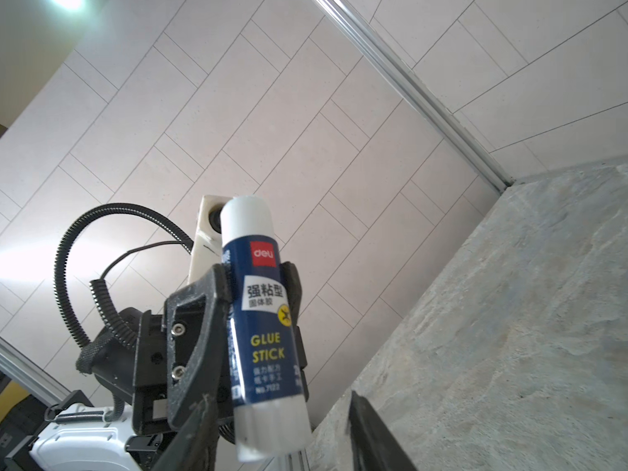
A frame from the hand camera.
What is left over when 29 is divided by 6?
The remainder is 5.
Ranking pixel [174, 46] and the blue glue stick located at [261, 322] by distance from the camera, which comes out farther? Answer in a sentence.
Pixel [174, 46] is the farther one.
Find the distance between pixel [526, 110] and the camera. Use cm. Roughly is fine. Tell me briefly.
Maybe 58 cm.
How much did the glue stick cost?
The photo can't show what the glue stick cost.
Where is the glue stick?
Between another robot arm's black jaws
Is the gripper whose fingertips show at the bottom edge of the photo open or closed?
It is open, with a gap between its two fingertips.
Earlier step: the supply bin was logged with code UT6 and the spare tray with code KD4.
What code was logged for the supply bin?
The supply bin was logged with code UT6.
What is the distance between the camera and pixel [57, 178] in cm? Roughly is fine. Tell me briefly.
Approximately 58 cm.
